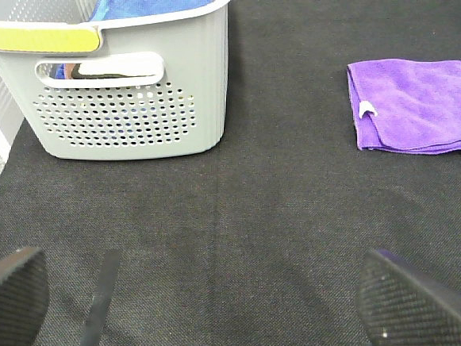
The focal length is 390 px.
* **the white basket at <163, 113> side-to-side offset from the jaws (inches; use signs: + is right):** -1.8
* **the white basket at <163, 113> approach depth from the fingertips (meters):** 0.317
